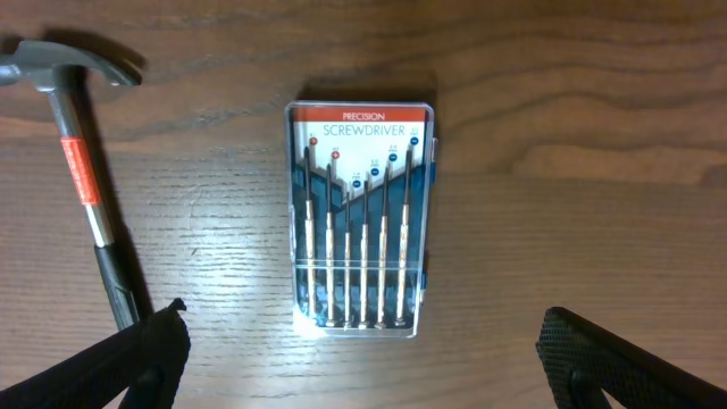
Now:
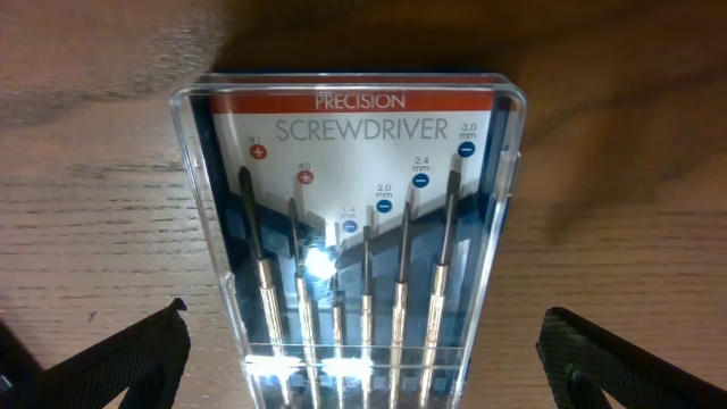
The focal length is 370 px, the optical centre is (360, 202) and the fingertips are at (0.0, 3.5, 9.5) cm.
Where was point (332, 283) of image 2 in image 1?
[346, 217]
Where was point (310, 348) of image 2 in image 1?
[330, 262]
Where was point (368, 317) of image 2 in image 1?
[366, 239]
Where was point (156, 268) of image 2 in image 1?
[241, 215]
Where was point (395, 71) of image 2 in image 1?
[379, 102]
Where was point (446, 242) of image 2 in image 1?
[407, 190]
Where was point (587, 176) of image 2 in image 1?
[475, 158]
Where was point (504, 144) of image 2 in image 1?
[431, 136]
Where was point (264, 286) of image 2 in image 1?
[308, 218]
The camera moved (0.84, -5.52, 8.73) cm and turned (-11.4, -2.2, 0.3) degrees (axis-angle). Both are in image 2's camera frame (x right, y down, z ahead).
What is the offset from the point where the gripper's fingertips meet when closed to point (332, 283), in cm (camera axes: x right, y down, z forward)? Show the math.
Same point in image 1: (346, 217)
Lens distortion: small
With the camera's turn undone = (346, 217) rotated by (11.4, 2.2, -0.3) degrees = (360, 143)
Shift in y = 143 - 283 = -140 px
Pixels from centre = 143 - 202 = -59 px
Depth = (focal length * move down - pixels from centre * move ahead) / shift = (370 * (-5.52) - (-59) * 8.73) / (-140) = (-2042.4 - (-515.07)) / (-140) = -1527.33 / (-140) = 10.9 cm
Right of the camera = (x - centre x) * depth / focal length = (332 - 360) * 10.9 / 370 = -0.8 cm
Down from the camera = (y - centre y) * depth / focal length = (283 - 202) * 10.9 / 370 = 2.4 cm
Offset = (right, down, depth) - fingertips = (-0.8, 2.4, 10.9) - (0.0, 3.5, 9.5) = (-0.8, -1.1, 1.4) cm
If I closed now, would that point be between the fingertips? no
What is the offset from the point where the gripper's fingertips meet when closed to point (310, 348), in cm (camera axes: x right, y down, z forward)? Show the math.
Same point in image 1: (330, 262)
Lens distortion: small
With the camera's turn undone = (330, 262) rotated by (11.4, 2.2, -0.3) degrees = (345, 188)
Shift in y = 188 - 348 = -160 px
Pixels from centre = 188 - 202 = -14 px
Depth = (focal length * move down - pixels from centre * move ahead) / shift = (370 * (-5.52) - (-14) * 8.73) / (-160) = (-2042.4 - (-122.22)) / (-160) = -1920.18 / (-160) = 12.0 cm
Right of the camera = (x - centre x) * depth / focal length = (310 - 360) * 12.0 / 370 = -1.6 cm
Down from the camera = (y - centre y) * depth / focal length = (348 - 202) * 12.0 / 370 = 4.7 cm
Offset = (right, down, depth) - fingertips = (-1.6, 4.7, 12.0) - (0.0, 3.5, 9.5) = (-1.6, 1.2, 2.5) cm
If I closed now, would that point be between the fingertips? no
